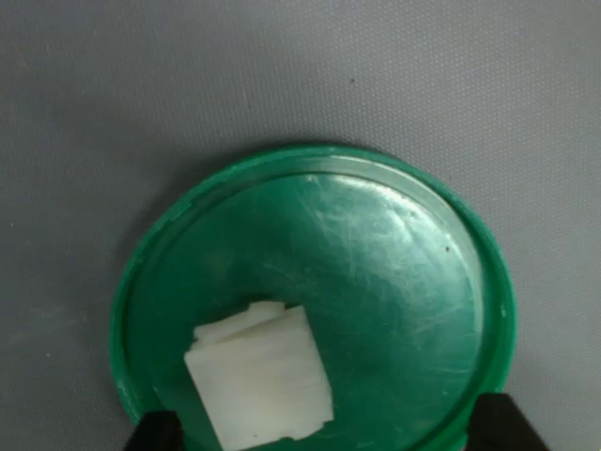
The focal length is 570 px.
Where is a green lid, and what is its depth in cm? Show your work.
Location: (341, 230)
Edge pixels: (115, 298), (513, 298)
Apparent size = 513 - 115 = 398 px
True size: about 8.5 cm
Depth = focal length * true size / apparent size = 570 * 8.5 / 398 = 12.2 cm
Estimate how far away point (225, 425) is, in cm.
12.3
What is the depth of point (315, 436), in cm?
13.8
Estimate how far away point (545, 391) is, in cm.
14.4
